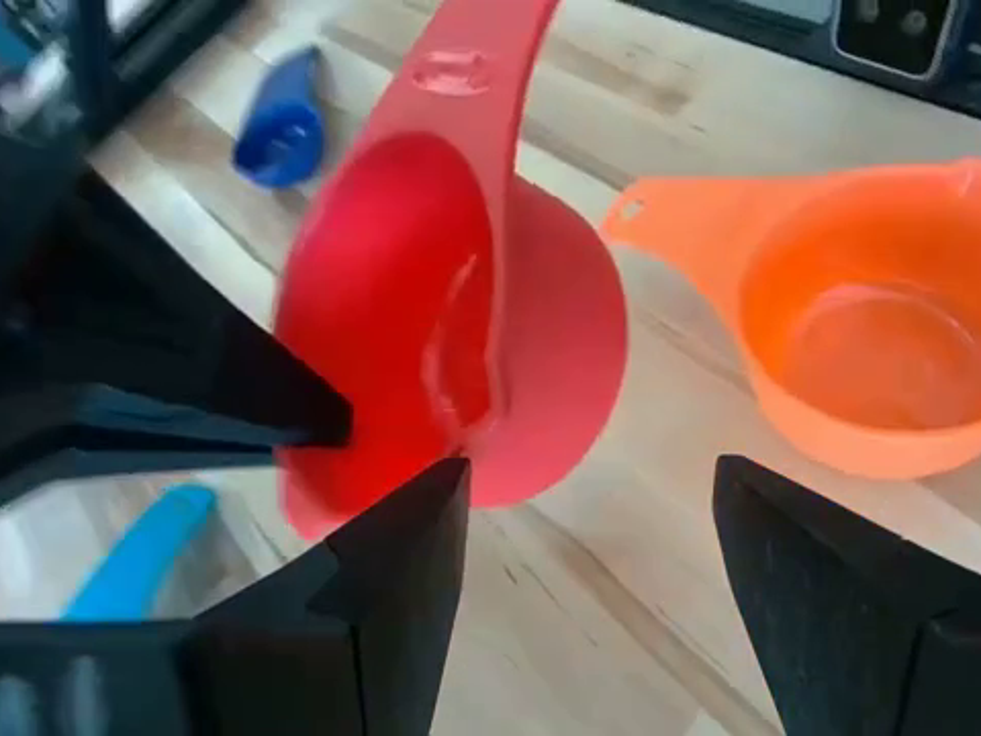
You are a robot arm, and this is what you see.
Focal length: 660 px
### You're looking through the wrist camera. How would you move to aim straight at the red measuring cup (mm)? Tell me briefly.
I'd say 31 mm to the left and 17 mm up.

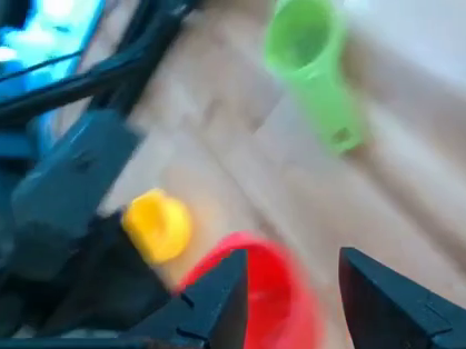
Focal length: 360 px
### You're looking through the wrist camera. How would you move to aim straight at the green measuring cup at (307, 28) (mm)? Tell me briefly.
I'd say 26 mm to the right and 87 mm up.

